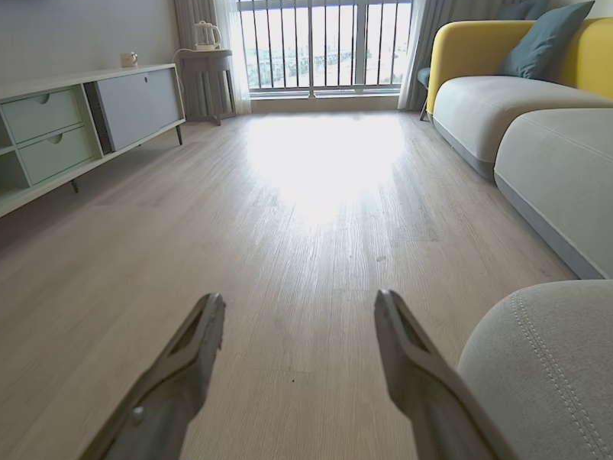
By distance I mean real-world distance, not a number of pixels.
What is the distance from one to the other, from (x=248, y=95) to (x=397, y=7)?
1.50 metres

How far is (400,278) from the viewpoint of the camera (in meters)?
1.06

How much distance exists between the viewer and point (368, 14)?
11.052ft

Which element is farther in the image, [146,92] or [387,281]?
[146,92]

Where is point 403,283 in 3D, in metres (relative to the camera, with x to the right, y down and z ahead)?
(0.263, 0.147, 1.031)

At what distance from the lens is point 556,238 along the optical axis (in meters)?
1.05

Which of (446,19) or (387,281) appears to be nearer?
(387,281)

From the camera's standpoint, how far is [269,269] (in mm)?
1123

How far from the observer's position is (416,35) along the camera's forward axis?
3.12m

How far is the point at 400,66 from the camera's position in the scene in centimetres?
347.7

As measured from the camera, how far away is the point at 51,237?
1.36 m

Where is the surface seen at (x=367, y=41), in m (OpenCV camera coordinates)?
(0.550, -1.702, 3.463)

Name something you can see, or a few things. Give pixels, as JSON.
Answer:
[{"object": "bright barred window", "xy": [311, 37]}]

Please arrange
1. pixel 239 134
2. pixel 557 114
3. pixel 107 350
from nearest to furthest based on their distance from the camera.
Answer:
pixel 107 350
pixel 557 114
pixel 239 134

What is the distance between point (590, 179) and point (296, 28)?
315.2 cm

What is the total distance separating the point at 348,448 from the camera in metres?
0.62

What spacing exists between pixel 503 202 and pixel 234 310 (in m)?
1.11

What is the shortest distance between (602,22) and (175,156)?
2259mm
